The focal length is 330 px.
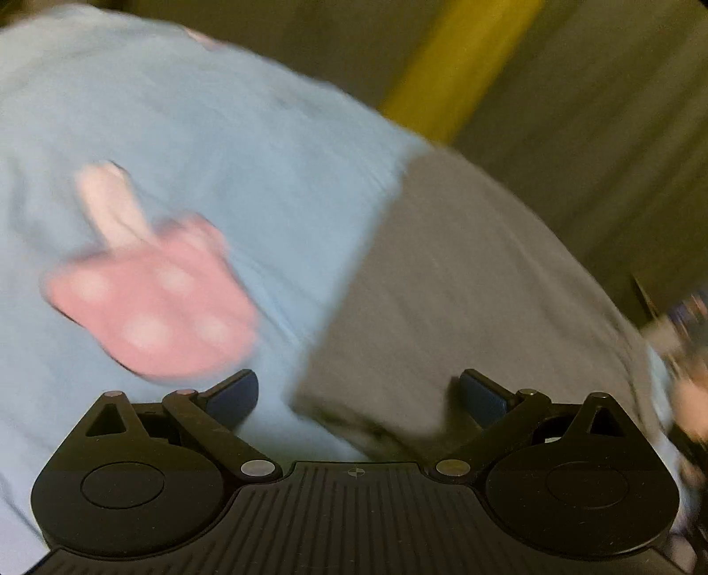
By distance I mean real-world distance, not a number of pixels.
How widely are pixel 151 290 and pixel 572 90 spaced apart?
4.200 ft

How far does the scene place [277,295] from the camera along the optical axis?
0.579ft

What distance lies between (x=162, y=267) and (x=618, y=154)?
4.604ft

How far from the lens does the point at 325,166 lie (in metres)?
0.271

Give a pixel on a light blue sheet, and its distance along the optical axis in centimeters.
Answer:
[199,110], 23.2 centimeters

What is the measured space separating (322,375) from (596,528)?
0.411 feet

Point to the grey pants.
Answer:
(442, 283)

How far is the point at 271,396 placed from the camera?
0.147 m

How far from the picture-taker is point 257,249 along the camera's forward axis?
7.33 inches

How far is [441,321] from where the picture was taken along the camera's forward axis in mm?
179

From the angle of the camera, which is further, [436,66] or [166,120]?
[436,66]

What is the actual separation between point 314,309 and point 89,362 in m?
0.122

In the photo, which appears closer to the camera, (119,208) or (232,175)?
(119,208)

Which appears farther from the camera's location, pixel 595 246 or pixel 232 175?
pixel 595 246

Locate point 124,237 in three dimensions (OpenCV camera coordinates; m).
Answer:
(-0.125, -0.030, 0.140)

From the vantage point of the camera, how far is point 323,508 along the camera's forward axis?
0.051 m

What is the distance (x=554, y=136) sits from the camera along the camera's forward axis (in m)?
0.957

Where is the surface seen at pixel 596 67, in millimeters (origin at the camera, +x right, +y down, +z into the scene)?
(798, -776, 712)

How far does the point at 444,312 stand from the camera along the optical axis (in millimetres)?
184
